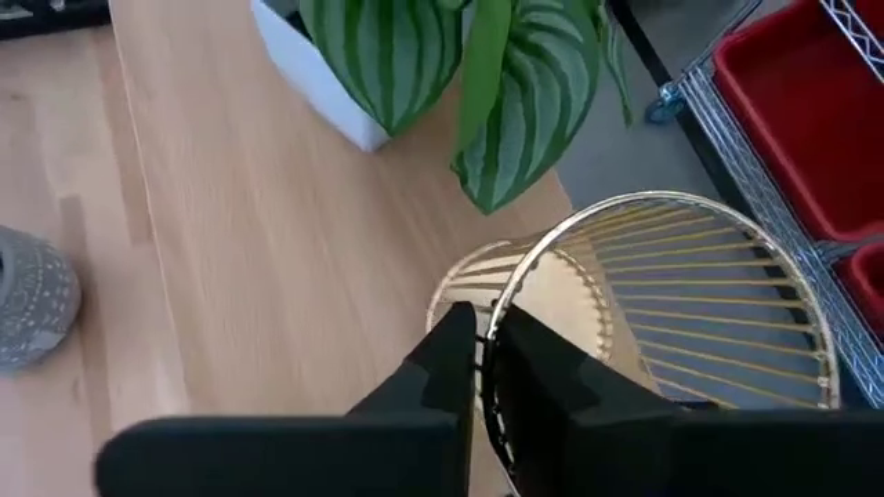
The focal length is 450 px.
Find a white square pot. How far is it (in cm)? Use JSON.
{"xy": [299, 61], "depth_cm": 19.7}
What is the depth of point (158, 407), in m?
0.322
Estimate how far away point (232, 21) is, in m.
0.245
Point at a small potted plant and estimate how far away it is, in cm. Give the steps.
Position in the image: (37, 278)
Edge pixels: (40, 240), (40, 358)
Size in pixels = 358 - 240 = 118 px
Real size ≈ 7.9 cm
Distance from the camera = focal length × real size / size in pixels = 450 × 7.9 / 118 = 30.1 cm
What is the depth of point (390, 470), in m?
0.035
